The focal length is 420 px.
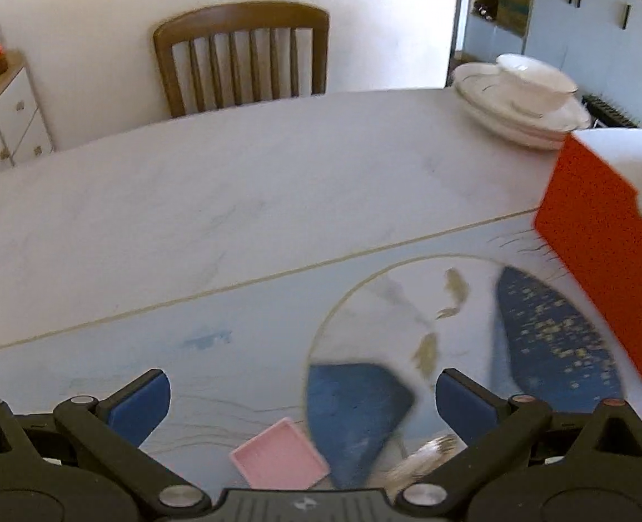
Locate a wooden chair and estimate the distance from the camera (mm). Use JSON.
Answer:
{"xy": [241, 54], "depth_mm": 1011}

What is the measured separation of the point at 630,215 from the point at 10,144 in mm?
1030

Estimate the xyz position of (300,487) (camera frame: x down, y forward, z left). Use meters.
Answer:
(0.126, 0.208, 0.011)

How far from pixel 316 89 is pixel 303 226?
83.9 cm

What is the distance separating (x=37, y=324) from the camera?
281mm

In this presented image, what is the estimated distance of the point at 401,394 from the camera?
0.255 metres

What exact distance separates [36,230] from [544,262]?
1.625 ft

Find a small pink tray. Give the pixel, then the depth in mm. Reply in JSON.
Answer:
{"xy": [278, 454], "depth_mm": 218}

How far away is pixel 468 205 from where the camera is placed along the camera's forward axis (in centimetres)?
38.9

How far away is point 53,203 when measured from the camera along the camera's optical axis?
1.274 feet

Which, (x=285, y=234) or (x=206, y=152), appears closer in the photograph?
(x=285, y=234)

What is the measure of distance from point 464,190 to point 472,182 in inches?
0.78

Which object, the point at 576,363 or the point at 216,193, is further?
the point at 216,193

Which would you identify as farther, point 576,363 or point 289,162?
point 289,162

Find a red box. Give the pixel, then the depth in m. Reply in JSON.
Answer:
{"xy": [625, 257], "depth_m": 0.262}

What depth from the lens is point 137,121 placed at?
1048 millimetres

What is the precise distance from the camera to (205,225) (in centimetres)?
36.2

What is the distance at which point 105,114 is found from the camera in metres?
0.998

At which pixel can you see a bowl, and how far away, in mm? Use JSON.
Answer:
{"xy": [524, 98], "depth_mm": 450}

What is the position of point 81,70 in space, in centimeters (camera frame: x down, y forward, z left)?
(-51.2, 88.8, 62.7)

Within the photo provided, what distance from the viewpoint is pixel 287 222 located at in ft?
1.199
